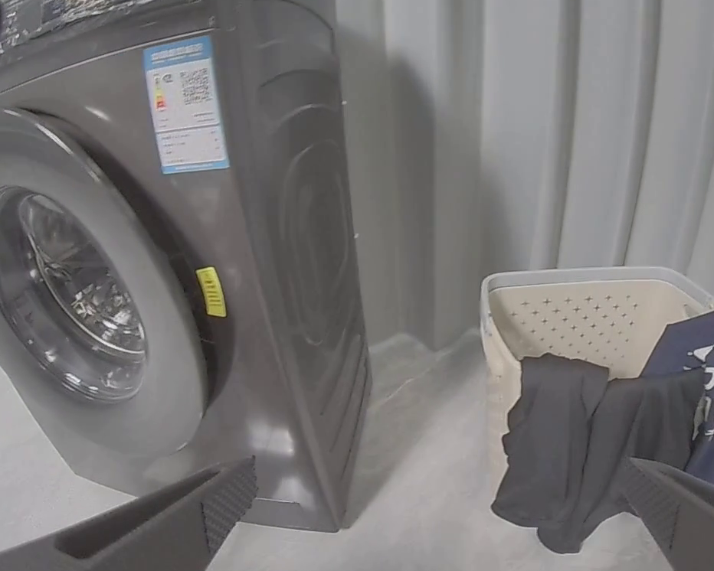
nearer to lens (point (461, 318) / point (318, 147)) = point (318, 147)
point (656, 439) camera range (centimetres) = 41.2
viewer distance to point (467, 510) (centimetres) = 62.5
